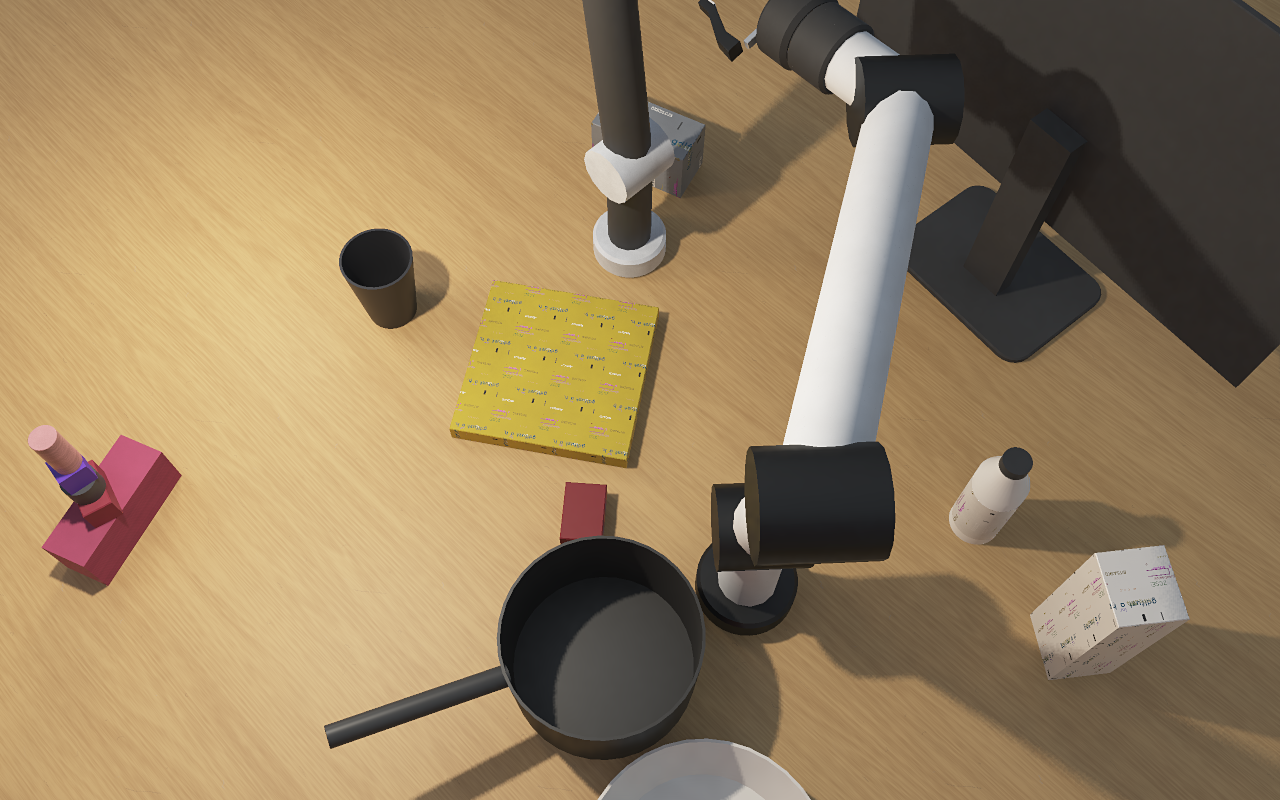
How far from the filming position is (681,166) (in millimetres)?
1429

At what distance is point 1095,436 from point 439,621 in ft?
2.53

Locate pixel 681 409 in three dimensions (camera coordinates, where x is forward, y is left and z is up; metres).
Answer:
(1.348, -0.048, -0.011)

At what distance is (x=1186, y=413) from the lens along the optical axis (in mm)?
1350

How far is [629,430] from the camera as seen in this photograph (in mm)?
1308

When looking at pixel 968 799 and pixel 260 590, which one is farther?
pixel 260 590

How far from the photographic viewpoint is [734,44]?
3.694 ft

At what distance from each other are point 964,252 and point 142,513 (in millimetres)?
1008

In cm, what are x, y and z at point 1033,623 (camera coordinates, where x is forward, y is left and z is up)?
(123.0, -41.8, -23.7)

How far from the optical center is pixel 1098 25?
108.5 cm

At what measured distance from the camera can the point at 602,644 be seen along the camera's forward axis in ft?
3.99

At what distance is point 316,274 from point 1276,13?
1.38 m

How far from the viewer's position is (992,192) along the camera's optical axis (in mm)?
1482

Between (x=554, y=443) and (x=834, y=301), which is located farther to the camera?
(x=554, y=443)

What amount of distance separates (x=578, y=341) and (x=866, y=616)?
0.45 m

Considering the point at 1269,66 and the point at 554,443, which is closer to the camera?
the point at 1269,66

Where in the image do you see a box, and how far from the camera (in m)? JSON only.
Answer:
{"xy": [1108, 612], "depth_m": 1.050}

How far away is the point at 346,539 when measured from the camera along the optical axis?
1272mm
